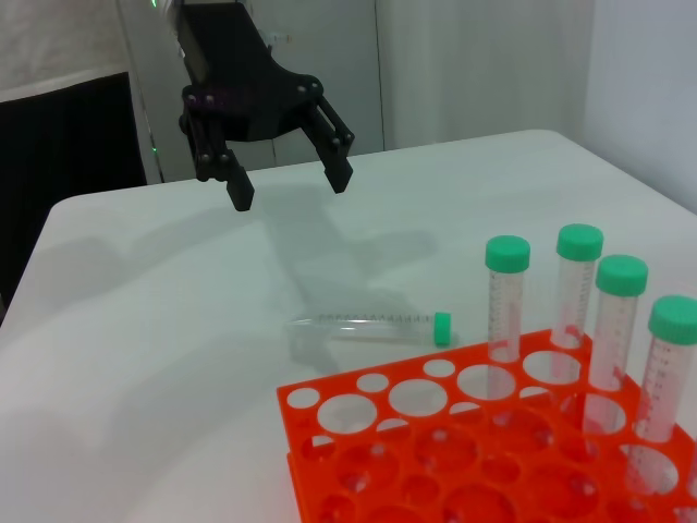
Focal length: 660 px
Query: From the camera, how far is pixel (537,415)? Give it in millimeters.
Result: 295 mm
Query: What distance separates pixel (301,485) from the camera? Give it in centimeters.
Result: 26.6 cm
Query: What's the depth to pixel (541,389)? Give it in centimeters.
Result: 31.6 cm
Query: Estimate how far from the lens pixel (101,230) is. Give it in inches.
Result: 25.8 in
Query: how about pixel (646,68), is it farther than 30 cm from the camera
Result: yes
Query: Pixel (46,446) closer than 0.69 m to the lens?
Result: yes
